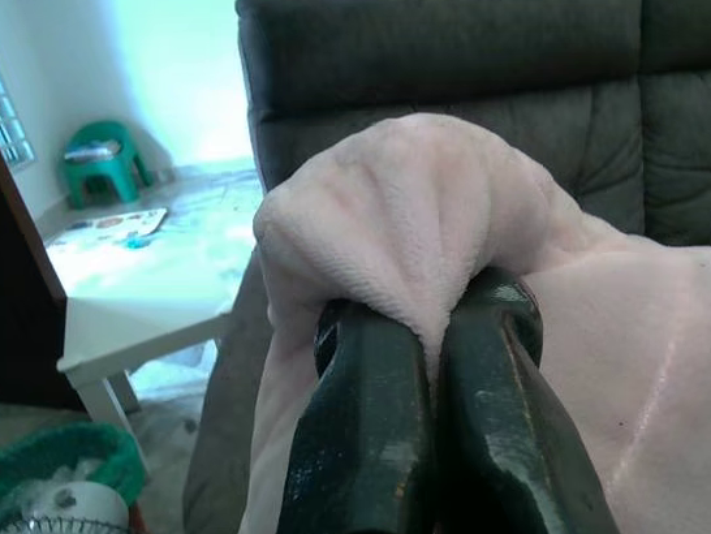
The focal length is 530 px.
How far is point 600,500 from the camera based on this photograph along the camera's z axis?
57 mm

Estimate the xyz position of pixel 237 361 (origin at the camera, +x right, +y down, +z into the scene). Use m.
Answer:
(-0.124, 0.100, 0.562)

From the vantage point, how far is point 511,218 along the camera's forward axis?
9.7 cm

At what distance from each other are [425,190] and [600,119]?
0.93 meters

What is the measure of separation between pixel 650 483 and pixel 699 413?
0.02m

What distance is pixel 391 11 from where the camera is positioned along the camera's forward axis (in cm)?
82.8

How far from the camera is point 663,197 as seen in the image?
91.0cm

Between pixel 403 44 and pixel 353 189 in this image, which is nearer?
pixel 353 189

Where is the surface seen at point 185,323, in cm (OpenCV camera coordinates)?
(-33.3, 11.1, 104.8)

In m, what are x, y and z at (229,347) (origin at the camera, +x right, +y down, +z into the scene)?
(-0.142, 0.090, 0.600)

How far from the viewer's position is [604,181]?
35.17 inches

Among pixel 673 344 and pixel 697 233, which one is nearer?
pixel 673 344

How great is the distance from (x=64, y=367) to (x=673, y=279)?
1.06 meters

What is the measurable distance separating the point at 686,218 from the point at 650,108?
0.672 ft

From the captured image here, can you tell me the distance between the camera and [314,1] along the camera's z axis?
83.1 cm

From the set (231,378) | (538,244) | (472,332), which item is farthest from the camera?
(231,378)

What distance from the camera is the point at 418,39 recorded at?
83.3 cm

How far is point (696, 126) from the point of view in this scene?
89.0 centimetres

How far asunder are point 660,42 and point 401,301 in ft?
3.39

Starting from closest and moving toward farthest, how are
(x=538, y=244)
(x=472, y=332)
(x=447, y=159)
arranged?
1. (x=472, y=332)
2. (x=447, y=159)
3. (x=538, y=244)

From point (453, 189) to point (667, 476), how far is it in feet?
0.20

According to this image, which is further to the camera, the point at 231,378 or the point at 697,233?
the point at 697,233

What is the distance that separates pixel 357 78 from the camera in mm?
847
